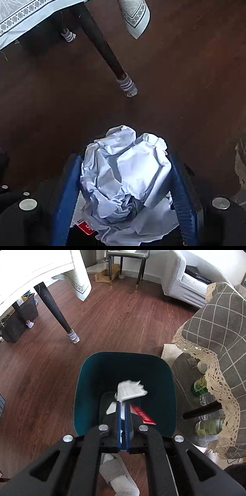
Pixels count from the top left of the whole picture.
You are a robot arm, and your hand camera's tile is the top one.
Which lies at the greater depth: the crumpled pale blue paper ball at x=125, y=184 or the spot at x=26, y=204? the crumpled pale blue paper ball at x=125, y=184
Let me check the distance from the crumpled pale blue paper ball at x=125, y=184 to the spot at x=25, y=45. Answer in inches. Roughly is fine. Close to 48 in.
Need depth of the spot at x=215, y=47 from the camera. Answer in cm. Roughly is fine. It's 91 cm away.
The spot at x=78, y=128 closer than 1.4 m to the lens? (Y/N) Y.
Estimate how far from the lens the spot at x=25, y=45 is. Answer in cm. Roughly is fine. The camera is 113 cm from the spot at x=25, y=45.
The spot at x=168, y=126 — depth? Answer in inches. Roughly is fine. Depth: 30 in.
